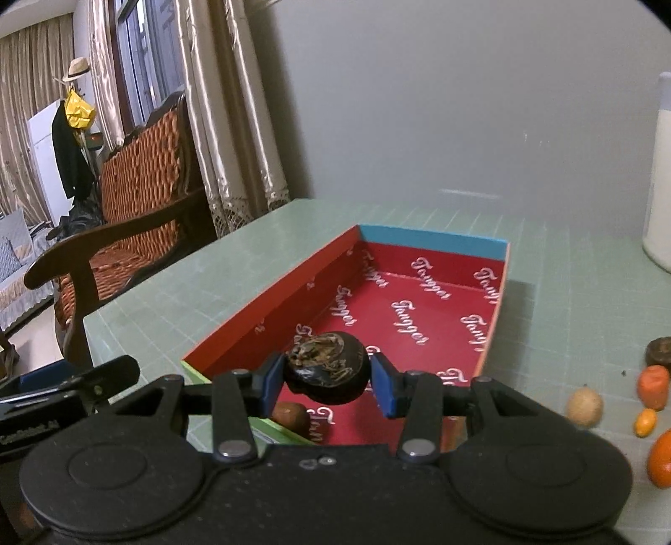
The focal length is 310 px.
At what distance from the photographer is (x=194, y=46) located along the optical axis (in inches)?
20.90

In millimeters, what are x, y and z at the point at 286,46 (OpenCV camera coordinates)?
(-101, -569, 580)

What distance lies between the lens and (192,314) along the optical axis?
349 millimetres

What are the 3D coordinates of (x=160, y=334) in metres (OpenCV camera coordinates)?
(-0.195, 0.057, 0.321)

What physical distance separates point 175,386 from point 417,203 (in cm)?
59.6

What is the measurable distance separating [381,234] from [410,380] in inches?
9.96

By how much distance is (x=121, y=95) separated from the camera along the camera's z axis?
1353mm

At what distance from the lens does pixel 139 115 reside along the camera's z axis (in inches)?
58.73

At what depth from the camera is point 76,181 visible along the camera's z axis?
1.568m

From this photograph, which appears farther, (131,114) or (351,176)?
(131,114)

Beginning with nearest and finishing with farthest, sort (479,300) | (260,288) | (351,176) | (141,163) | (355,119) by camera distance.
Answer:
(479,300) < (260,288) < (355,119) < (351,176) < (141,163)

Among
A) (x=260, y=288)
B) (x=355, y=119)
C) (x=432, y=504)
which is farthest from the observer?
(x=355, y=119)

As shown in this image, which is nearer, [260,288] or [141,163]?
[260,288]

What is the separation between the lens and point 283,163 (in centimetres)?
78.0

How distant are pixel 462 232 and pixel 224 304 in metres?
0.340

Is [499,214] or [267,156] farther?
[267,156]

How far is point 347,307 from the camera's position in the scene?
12.20 inches

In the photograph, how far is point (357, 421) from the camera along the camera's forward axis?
19.3 cm

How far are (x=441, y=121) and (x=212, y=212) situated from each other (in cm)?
58.8

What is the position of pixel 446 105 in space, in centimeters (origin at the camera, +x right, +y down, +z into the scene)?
(20.7, -31.7, 45.8)

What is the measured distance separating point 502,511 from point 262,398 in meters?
0.077

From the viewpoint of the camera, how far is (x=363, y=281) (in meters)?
0.345

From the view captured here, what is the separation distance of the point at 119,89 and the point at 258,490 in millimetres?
2221
